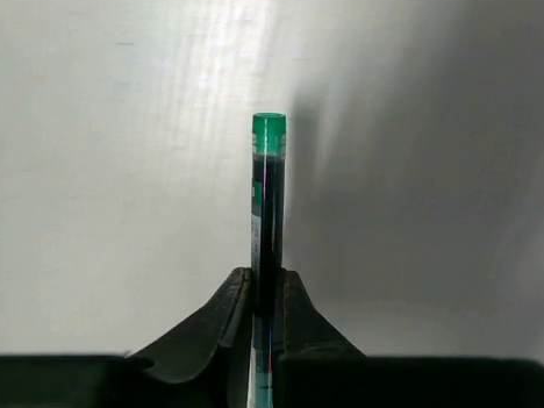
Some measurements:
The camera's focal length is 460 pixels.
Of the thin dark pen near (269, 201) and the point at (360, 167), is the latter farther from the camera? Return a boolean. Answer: True
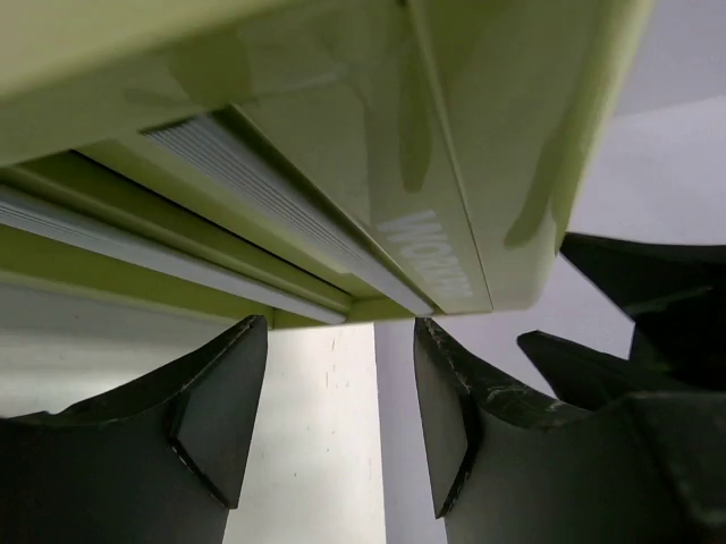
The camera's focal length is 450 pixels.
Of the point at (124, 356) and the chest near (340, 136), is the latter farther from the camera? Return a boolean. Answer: False
